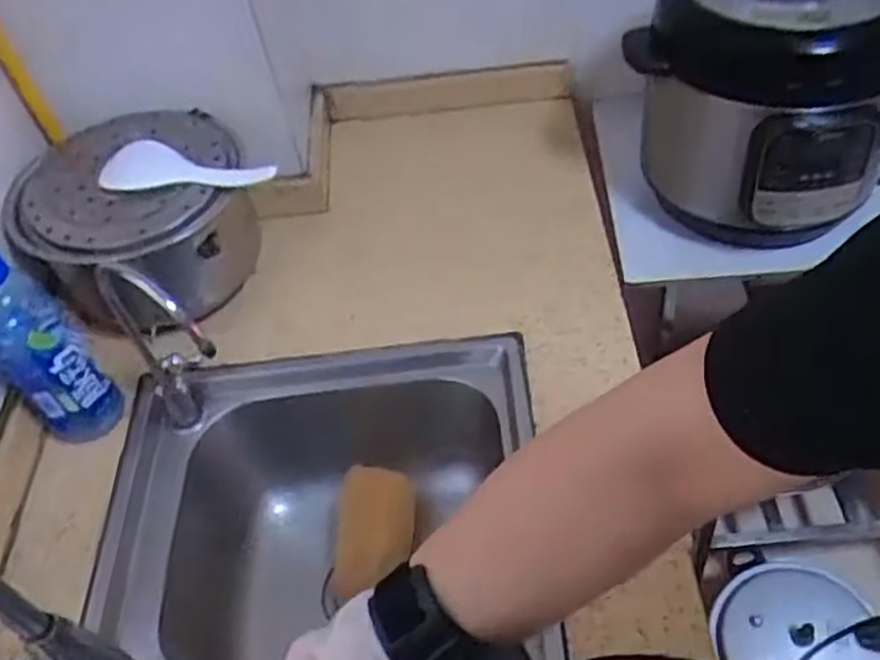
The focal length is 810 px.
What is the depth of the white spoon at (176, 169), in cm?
79.8
